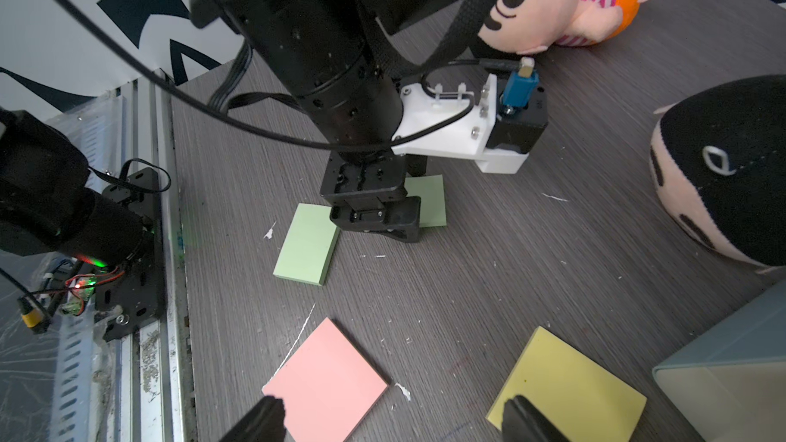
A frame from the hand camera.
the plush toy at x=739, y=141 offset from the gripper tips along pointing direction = 12 cm
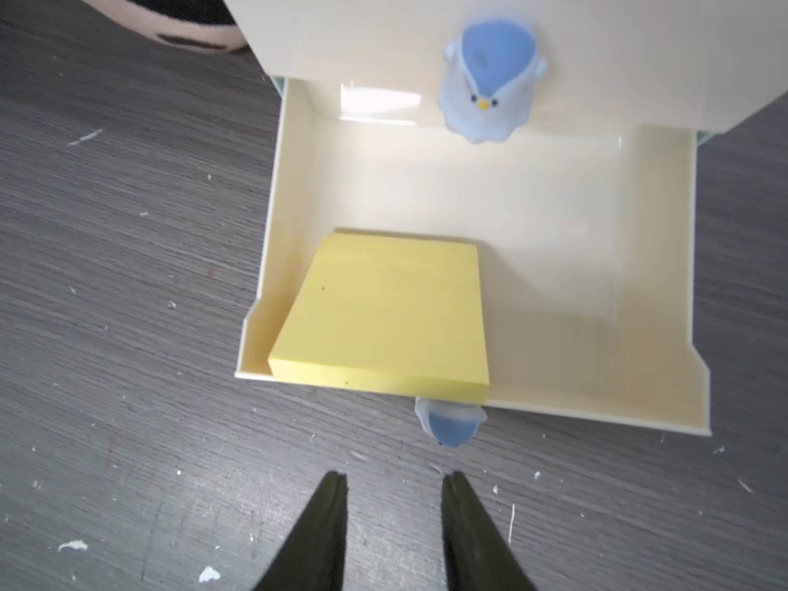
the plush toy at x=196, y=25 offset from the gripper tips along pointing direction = 12 cm
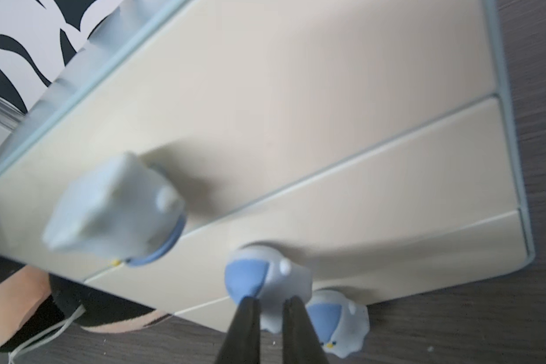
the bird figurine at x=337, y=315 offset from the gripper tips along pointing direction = 2 cm
